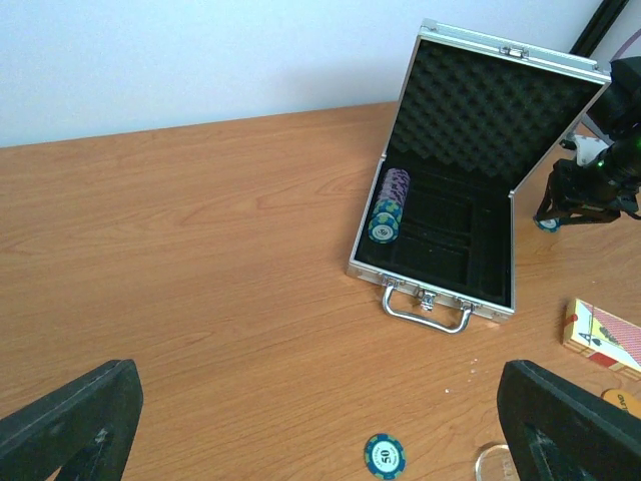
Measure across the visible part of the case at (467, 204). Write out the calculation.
Physical size ≈ 32.2 cm
Endpoints: (430, 326), (518, 43)
Size in the image = √((518 - 430)² + (326 - 43)²) = 296 px
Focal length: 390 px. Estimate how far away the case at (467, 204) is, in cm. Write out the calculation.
Depth = focal length × physical size / size in the image = 390 × 32.2 / 296 = 42.4 cm
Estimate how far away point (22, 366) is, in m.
0.392
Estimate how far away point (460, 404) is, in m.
0.417
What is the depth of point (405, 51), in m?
0.686
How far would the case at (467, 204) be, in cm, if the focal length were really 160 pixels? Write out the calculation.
Depth = focal length × physical size / size in the image = 160 × 32.2 / 296 = 17.4 cm
